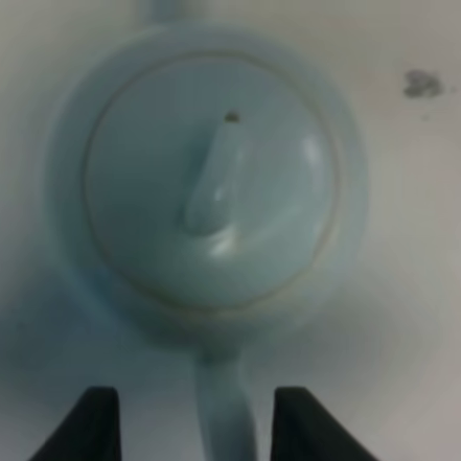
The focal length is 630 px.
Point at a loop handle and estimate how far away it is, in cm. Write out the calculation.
Position in the image: (228, 433)
Opposite edges: (201, 433), (254, 424)
Size in pixels = sqrt((254 - 201)^2 + (433 - 424)^2) = 54 px
Actual size: about 1.7 cm
Distance from the camera = focal length * actual size / size in pixels = 630 * 1.7 / 54 = 19.8 cm
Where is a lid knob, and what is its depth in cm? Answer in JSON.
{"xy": [212, 188], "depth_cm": 18.9}
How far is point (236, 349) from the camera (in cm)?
19.3
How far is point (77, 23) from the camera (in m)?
0.185
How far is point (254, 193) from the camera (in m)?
0.192
